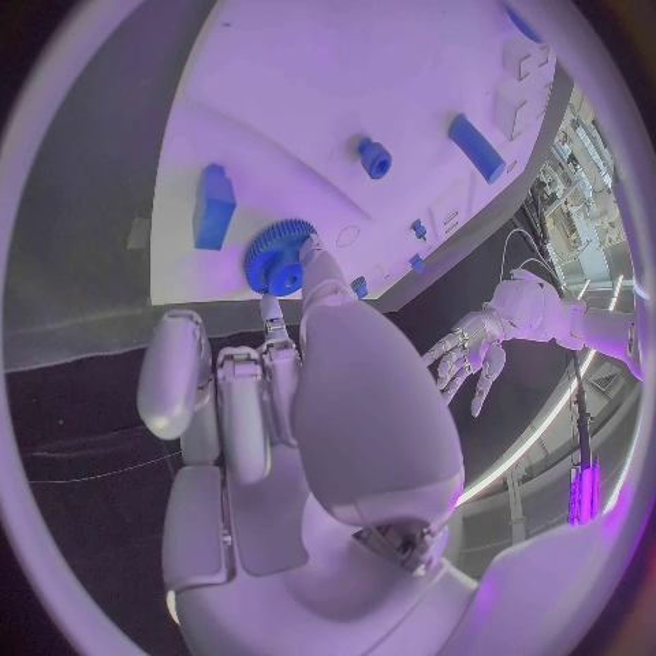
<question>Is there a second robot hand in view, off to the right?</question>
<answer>Yes, there is.</answer>
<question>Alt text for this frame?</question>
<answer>Robot hand gripping a blue gear at a task board</answer>
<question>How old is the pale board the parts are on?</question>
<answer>Can't tell from the photo.</answer>
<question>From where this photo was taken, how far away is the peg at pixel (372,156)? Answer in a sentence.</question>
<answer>That's 79 millimetres.</answer>
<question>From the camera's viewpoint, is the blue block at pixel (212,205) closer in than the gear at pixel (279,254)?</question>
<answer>yep</answer>
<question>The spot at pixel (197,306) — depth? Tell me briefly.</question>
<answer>141 millimetres or so.</answer>
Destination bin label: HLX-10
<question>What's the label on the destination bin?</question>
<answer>The destination bin is labelled HLX-10.</answer>
